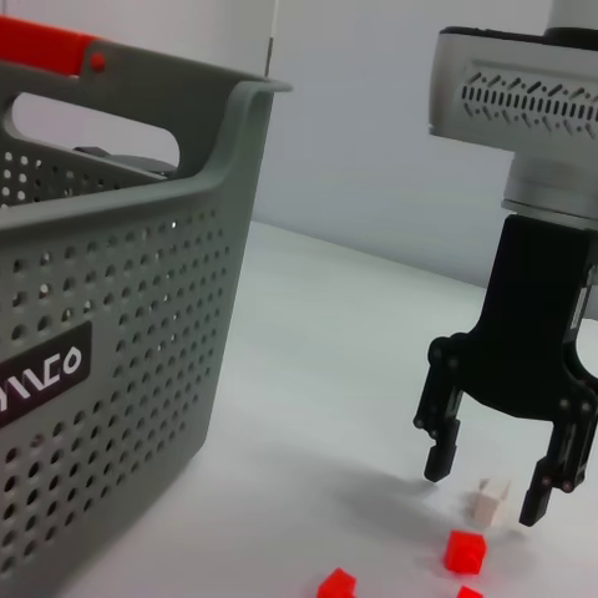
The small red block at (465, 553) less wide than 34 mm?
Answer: Yes.
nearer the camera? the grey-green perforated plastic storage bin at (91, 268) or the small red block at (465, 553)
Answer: grey-green perforated plastic storage bin
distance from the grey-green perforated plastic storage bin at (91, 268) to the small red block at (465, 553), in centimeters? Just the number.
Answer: 21.5
